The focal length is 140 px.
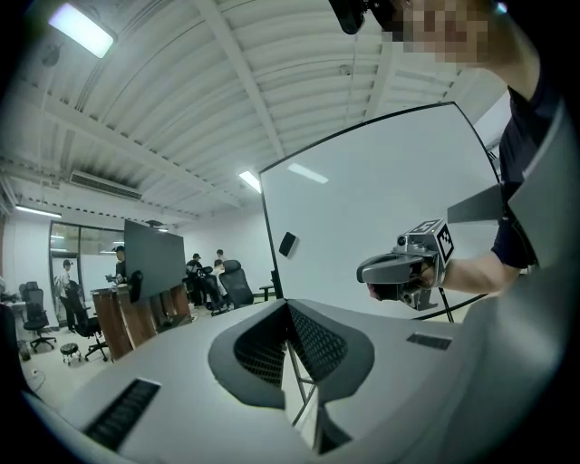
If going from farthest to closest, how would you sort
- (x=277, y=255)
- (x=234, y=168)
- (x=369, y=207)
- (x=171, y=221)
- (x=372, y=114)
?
(x=171, y=221) > (x=234, y=168) > (x=372, y=114) > (x=277, y=255) > (x=369, y=207)

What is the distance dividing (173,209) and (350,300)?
15.233 ft

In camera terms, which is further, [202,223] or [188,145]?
[202,223]

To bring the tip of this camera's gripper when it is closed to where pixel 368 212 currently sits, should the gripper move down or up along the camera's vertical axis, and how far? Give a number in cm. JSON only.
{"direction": "up", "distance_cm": 12.3}

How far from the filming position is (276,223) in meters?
0.729

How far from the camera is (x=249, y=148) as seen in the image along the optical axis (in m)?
2.034

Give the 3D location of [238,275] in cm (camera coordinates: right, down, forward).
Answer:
(-67.5, 64.6, 183.4)

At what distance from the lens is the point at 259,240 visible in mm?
3815

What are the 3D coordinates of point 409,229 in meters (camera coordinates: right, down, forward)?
(0.478, 0.001, 0.433)

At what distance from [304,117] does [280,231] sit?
1.859 meters

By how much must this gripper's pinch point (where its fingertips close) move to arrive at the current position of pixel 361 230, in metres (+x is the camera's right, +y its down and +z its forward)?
(0.301, -0.048, 0.420)

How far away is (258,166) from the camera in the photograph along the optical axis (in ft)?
8.478

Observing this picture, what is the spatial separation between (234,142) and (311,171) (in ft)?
5.999

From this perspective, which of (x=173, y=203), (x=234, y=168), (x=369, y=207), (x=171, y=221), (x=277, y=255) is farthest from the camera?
(x=171, y=221)

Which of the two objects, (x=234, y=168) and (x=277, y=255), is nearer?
(x=277, y=255)

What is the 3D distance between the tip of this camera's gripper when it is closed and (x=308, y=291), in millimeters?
584

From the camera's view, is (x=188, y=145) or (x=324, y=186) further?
(x=188, y=145)

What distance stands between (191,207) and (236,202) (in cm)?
137.2

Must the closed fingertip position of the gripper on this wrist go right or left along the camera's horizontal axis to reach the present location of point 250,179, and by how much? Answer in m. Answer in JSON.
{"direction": "left", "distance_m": 0.629}

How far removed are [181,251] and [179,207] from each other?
7.471 feet

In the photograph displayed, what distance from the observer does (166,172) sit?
1712mm

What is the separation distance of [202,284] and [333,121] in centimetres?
385.5

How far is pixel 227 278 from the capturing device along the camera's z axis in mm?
1617

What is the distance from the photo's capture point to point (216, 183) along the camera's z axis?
2798mm

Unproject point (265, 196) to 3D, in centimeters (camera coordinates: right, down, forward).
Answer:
(-11.8, -19.1, 77.1)

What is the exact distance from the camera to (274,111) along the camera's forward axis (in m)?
1.454

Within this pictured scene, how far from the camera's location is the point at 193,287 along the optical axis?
300.8 centimetres
